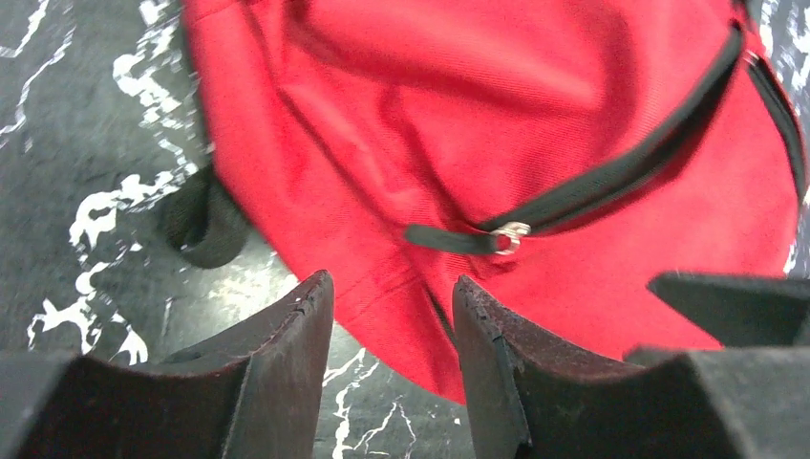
Operator: Where does the black zipper at (600, 186) sit, left or right, with respect to the gripper?
Robot: right
Operator: Can you tell how far the black zipper at (600, 186) is from the camera? I need it in inches.
Robot: 7.5 inches
Operator: Figure out whether the black strap at (201, 215) lies left or right of the hand.
Robot: left
Operator: Sideways adjustment for the red bag fabric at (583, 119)? I need it in inches.
Robot: right 3.4 inches
